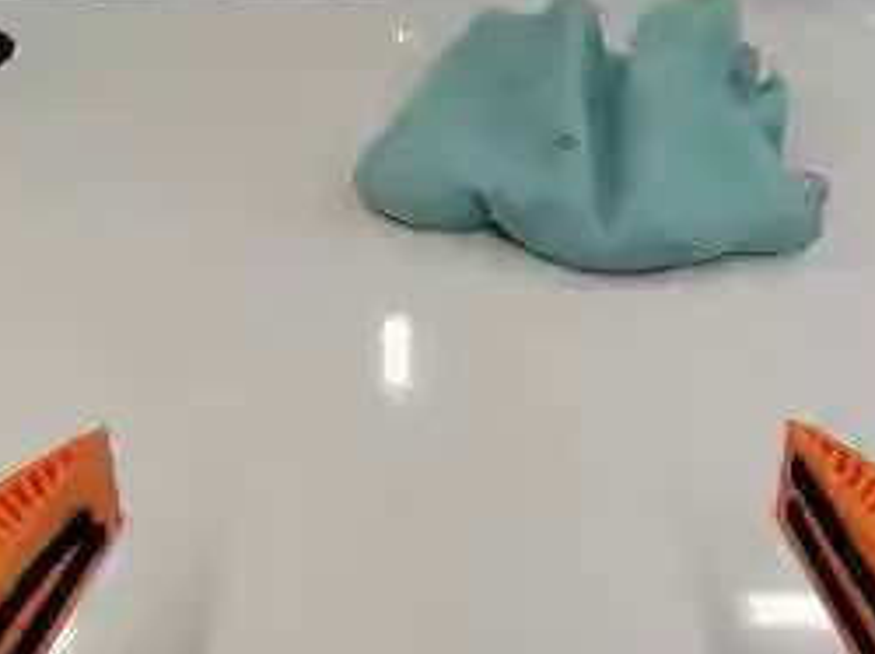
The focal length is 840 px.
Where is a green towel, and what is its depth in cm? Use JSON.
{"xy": [596, 134], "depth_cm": 40.3}
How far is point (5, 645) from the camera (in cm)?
13.8
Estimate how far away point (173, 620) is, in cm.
23.7
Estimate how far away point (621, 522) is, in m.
0.266
